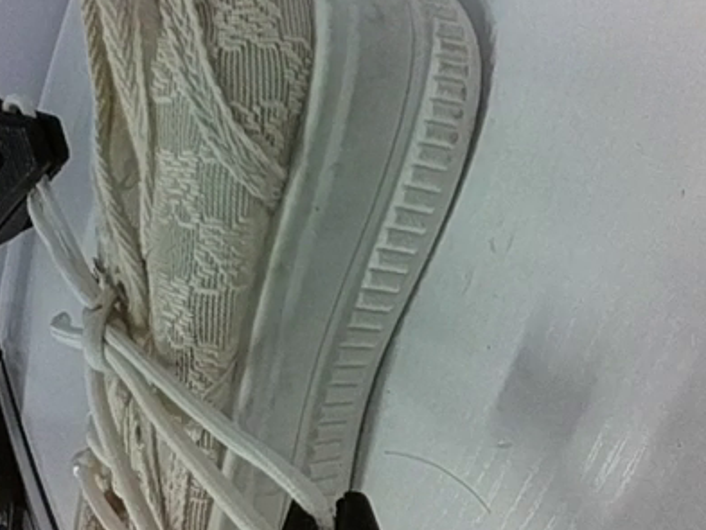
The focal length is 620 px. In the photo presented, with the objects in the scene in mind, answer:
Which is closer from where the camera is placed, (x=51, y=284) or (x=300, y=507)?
(x=300, y=507)

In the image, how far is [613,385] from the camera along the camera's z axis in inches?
4.43

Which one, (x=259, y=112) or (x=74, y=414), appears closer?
(x=259, y=112)

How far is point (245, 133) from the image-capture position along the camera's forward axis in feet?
0.371

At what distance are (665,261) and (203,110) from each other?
3.63 inches

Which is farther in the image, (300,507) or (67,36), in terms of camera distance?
(67,36)

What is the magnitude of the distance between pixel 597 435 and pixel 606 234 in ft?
0.131

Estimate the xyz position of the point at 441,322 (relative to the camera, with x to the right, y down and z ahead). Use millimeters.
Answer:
(21, 14, 147)

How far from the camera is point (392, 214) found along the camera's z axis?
138 millimetres

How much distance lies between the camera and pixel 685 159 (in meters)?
0.105

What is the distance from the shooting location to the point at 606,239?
0.382 feet

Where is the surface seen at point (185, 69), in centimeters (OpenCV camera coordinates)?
(-3.2, -3.8, 11.2)

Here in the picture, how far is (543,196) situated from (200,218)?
0.072 m

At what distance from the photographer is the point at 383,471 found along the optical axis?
15.5 cm

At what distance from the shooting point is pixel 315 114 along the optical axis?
119 millimetres

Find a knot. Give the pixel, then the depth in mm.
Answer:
(94, 320), 139 mm

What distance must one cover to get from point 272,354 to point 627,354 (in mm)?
72

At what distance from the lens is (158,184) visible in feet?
0.402
